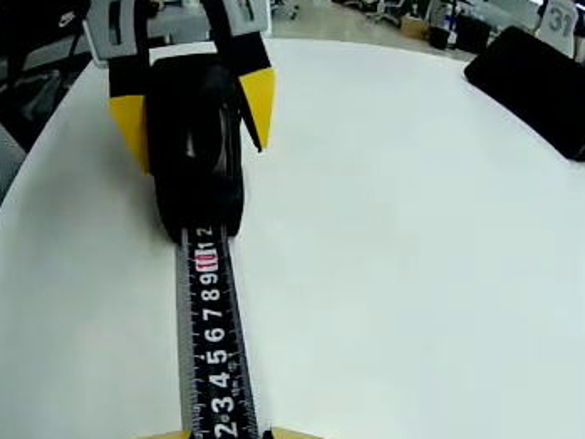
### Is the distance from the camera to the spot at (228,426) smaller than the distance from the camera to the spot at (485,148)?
yes

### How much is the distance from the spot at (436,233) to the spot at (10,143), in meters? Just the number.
0.339

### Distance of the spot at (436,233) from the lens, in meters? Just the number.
0.216

